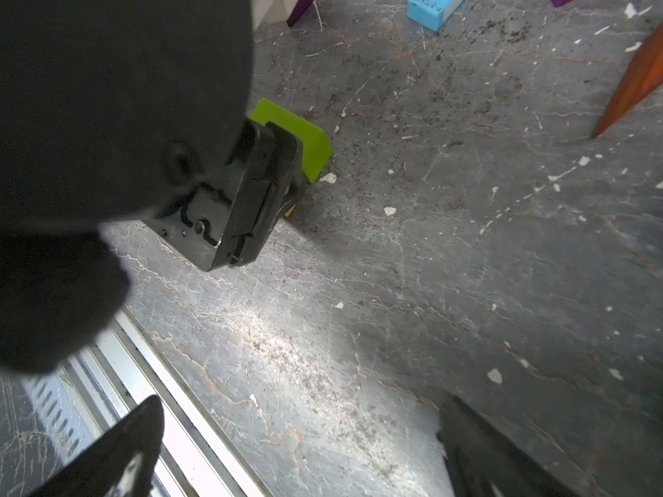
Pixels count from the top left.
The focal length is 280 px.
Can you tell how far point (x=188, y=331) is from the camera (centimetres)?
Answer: It's 22.2 centimetres away.
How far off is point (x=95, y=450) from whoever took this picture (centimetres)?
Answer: Depth: 6.4 centimetres.
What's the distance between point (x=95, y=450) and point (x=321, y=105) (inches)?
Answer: Close to 9.1 inches.
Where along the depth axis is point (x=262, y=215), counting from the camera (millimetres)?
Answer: 126 millimetres or so.
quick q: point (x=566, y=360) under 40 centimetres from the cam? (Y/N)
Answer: Y
